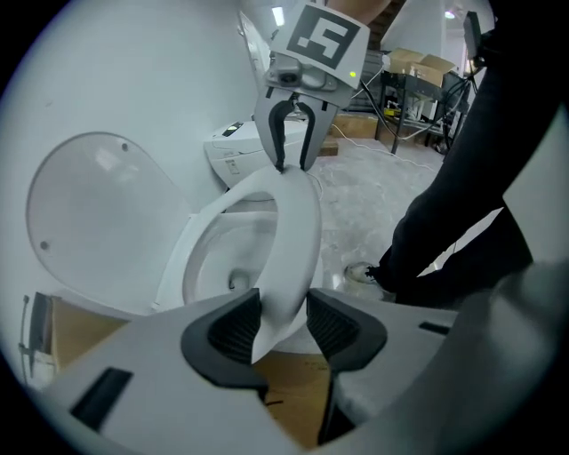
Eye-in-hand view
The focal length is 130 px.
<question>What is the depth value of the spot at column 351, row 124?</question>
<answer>1.339 m</answer>
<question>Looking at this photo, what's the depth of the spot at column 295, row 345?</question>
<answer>0.503 m</answer>
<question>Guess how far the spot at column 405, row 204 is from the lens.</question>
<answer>0.778 m</answer>
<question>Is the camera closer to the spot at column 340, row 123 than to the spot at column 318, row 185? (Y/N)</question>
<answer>N</answer>
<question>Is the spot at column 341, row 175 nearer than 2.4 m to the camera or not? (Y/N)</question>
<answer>Y</answer>
